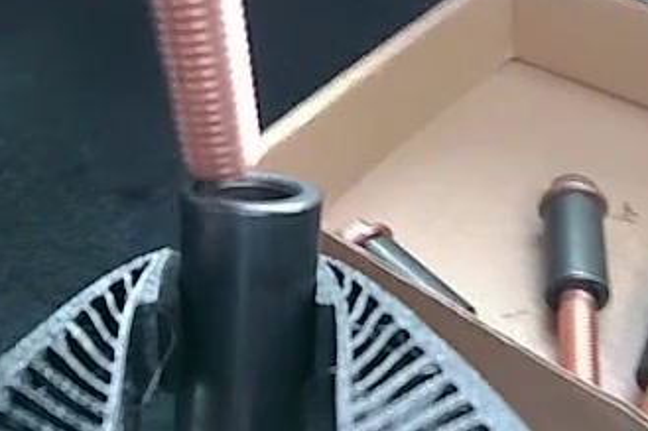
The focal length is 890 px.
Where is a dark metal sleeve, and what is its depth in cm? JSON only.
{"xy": [253, 227], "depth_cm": 11.6}
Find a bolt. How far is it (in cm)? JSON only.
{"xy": [572, 207], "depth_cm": 27.5}
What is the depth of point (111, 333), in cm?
11.2
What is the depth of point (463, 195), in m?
0.30
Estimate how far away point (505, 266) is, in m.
0.28
